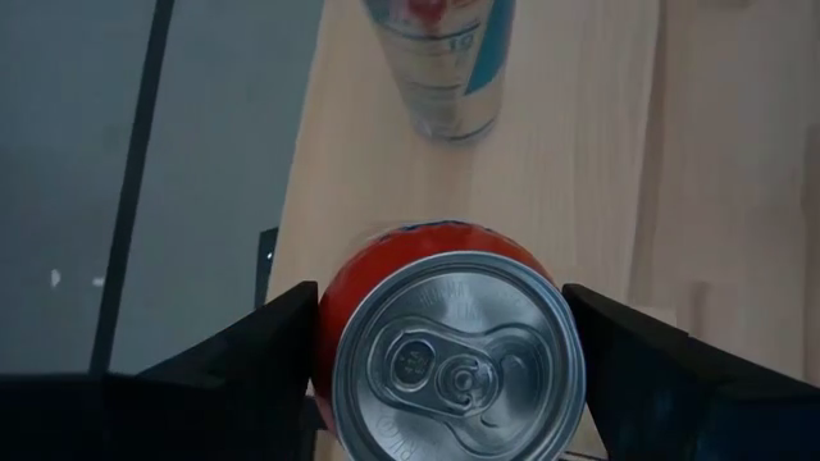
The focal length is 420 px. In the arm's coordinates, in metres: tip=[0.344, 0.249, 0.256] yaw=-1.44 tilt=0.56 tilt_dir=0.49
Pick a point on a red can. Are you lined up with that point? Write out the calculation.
Red can: at (417, 242)
Where the gripper would land: (451, 307)
Offset right in the image: about -0.005 m
Offset up in the image: about 0.014 m
Image right, in the arm's axes = (cos(yaw), sin(yaw)) = (cos(-1.44), sin(-1.44)) = (0.130, -0.991)
Image up, in the arm's axes = (-sin(yaw), cos(yaw)) = (0.991, 0.130)
Move = offset right * image right + offset up * image up = -0.005 * (0.130, -0.991) + 0.014 * (0.991, 0.130) = (0.013, 0.007) m
New position = tip + move = (0.344, 0.249) + (0.013, 0.007) = (0.357, 0.256) m
Distance to move = sqrt(0.013^2 + 0.007^2) = 0.015 m
Lined up (within 0.02 m)? 0.015 < 0.02, so yes
